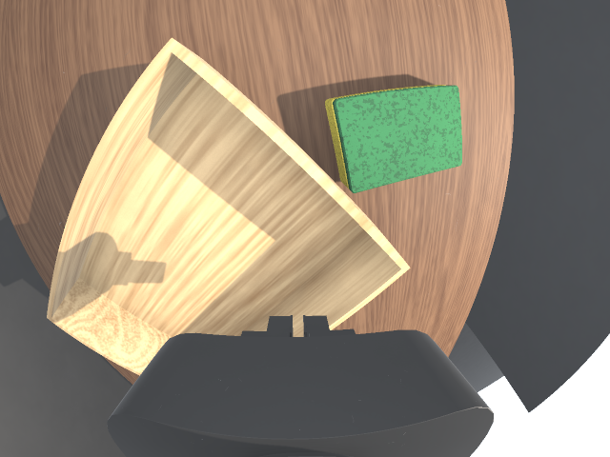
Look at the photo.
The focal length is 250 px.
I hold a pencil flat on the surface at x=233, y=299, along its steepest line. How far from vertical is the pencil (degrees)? around 90 deg
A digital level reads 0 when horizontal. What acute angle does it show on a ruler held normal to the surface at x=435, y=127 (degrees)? around 90 deg
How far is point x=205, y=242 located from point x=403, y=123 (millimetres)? around 183 mm
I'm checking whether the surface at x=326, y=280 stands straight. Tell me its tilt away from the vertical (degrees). around 0 deg
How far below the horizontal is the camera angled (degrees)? around 60 deg
